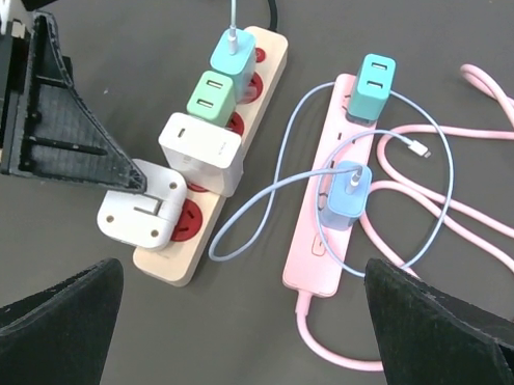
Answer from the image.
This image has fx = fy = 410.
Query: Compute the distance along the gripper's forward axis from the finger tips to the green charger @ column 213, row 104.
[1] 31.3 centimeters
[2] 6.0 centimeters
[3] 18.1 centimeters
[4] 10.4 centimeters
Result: 3
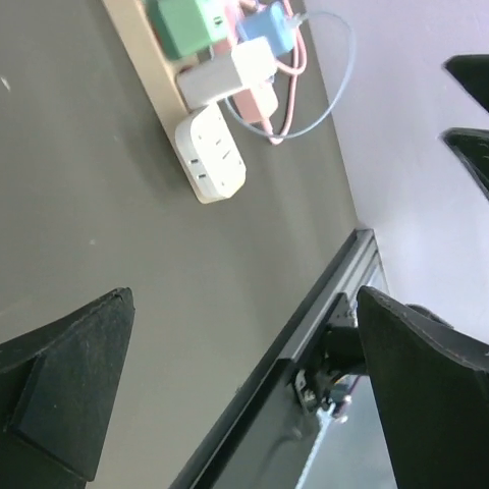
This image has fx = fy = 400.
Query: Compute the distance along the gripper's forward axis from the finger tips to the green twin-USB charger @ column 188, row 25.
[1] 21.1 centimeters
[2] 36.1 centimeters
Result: 1
